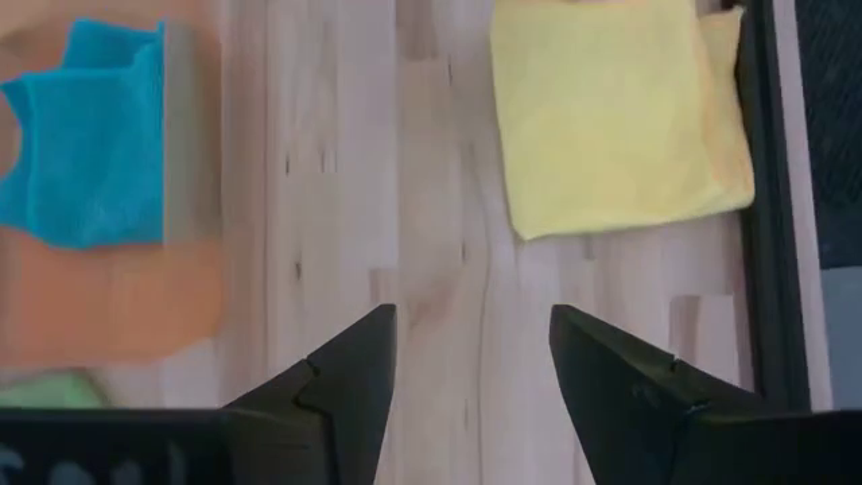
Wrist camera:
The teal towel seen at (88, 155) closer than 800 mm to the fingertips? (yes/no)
Yes
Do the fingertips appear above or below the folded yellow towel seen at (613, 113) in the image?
In the image, the fingertips are below the folded yellow towel seen at (613, 113).
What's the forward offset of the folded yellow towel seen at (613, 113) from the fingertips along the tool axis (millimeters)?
199 mm ahead.
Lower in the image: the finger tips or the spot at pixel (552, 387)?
The spot at pixel (552, 387) is lower in the image.
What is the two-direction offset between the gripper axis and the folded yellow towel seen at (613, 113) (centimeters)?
Move 10.6 cm right and 3.5 cm up.
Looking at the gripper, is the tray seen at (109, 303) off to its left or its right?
Looks like left.
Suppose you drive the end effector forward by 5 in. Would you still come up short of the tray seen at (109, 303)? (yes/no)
Yes
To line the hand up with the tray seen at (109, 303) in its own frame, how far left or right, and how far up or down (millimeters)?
You'd move 251 mm left and 99 mm down.
